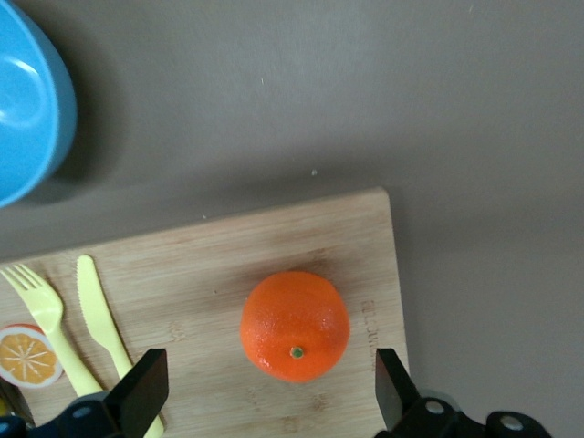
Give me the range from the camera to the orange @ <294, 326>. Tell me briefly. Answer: Close to 22.0 cm.
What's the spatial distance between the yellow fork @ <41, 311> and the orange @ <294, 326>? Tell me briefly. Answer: I'd say 19.8 cm.
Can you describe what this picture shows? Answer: A robot gripper's open black fingers reach over a wooden board with a whole orange fruit, a citrus slice, and a pale yellow fork and knife, while part of a blue bowl shows at the upper left on a grey surface.
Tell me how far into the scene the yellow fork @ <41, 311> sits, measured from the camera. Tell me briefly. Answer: Somewhere near 26.7 cm.
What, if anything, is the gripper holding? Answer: Nothing
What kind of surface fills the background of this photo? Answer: A plain grey surface
